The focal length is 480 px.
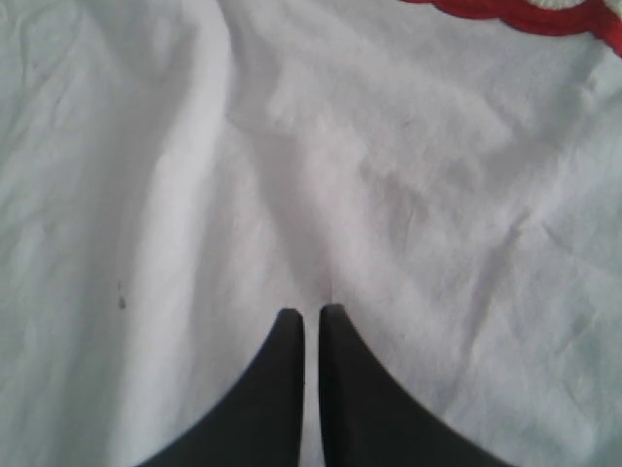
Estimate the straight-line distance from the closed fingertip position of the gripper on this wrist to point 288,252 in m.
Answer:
0.088

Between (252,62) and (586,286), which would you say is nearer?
(586,286)

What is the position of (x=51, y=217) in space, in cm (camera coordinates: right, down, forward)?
(-12.1, 0.2, 22.8)

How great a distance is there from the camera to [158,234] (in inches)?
8.36

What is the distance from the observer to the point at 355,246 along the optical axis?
7.95 inches

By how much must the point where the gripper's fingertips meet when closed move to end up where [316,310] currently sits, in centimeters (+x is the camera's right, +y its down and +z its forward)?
(0.1, 0.7, 7.8)

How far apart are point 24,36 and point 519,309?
0.911 ft

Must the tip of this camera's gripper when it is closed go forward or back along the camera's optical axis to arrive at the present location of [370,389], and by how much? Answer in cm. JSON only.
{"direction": "back", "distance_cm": 4.0}

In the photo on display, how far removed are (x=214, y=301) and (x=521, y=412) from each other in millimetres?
126

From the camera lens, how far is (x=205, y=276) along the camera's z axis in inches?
8.16

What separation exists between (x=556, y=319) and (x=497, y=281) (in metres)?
0.025

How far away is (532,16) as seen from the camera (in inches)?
8.88

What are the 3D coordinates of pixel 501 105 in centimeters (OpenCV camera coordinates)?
(8.6, -4.8, 21.5)

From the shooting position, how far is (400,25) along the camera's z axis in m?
0.237

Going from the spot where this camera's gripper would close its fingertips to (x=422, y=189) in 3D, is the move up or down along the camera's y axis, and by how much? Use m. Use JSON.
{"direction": "up", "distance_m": 0.044}

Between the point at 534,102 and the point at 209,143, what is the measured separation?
0.481 feet

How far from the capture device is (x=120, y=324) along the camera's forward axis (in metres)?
0.204

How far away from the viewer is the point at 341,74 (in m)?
0.232

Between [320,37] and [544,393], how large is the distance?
18.5 centimetres

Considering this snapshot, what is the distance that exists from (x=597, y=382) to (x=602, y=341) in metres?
0.015

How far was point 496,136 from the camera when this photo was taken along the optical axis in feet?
0.686

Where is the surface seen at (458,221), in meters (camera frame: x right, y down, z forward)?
(0.061, 0.003, 0.199)

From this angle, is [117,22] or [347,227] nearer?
[347,227]

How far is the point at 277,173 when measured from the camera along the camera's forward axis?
21.6cm
